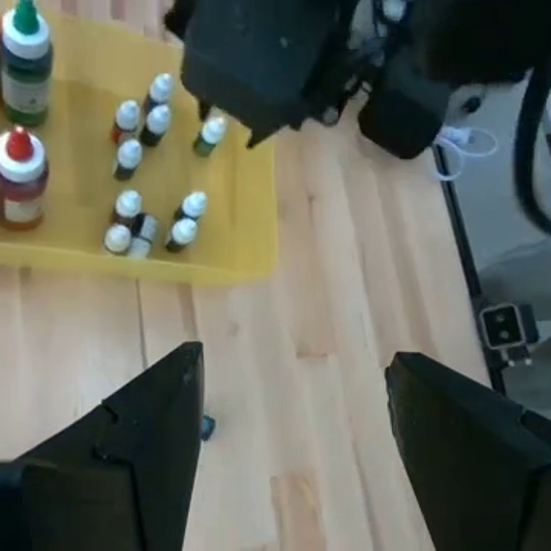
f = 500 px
(1) After spinning the image half a turn, is the dark food coloring bottle at (132,152) on the right-hand side?
Solution: yes
(2) Which half of the photo should I crop off to remove the small food coloring bottle at (26,48), left or right?
Solution: left
(3) If the screen darkens row by row starting at the top, which of the dark food coloring bottle at (132,152) or the small food coloring bottle at (26,48) goes dark first?
Solution: the small food coloring bottle
